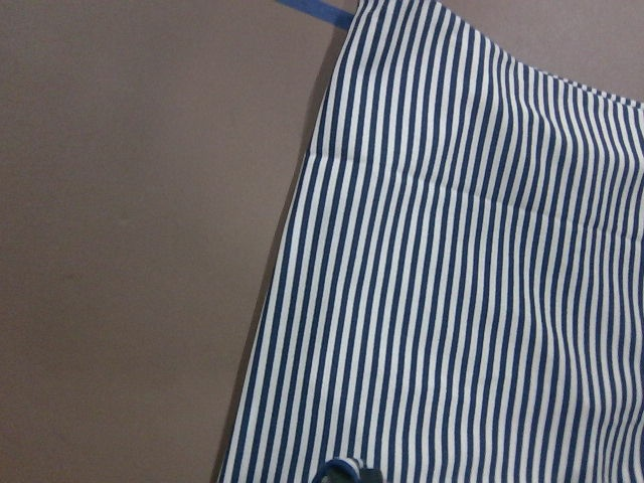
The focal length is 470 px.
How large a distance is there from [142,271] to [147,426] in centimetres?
6.8

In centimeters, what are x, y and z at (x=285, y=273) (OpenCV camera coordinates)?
(-1.8, 1.4, 22.1)

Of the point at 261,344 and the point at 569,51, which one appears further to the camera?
the point at 569,51

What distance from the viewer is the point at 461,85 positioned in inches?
9.92

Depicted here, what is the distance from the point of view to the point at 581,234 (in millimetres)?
258

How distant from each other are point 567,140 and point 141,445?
0.262 metres

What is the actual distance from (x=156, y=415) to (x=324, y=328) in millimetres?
83

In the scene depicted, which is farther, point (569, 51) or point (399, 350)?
point (569, 51)

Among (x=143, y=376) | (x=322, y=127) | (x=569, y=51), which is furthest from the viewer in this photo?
(x=569, y=51)

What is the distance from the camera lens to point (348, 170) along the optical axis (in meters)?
0.231

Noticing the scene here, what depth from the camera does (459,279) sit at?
0.240 metres

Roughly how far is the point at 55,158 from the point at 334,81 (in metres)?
0.138

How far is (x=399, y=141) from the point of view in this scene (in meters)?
0.240

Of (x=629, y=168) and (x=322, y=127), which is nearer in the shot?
(x=322, y=127)

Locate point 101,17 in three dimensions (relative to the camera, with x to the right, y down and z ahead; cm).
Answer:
(-10.7, -11.0, 22.6)

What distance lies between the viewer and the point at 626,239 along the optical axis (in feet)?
0.864

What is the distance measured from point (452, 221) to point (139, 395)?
172 mm

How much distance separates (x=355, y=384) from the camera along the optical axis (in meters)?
0.219

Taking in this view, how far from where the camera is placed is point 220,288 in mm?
217

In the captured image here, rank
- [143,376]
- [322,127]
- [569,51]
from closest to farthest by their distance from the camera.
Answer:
[143,376] < [322,127] < [569,51]

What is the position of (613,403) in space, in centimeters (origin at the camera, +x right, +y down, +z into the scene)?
(15.3, 8.4, 24.6)

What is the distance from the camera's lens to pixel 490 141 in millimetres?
250

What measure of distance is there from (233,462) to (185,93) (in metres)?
0.173
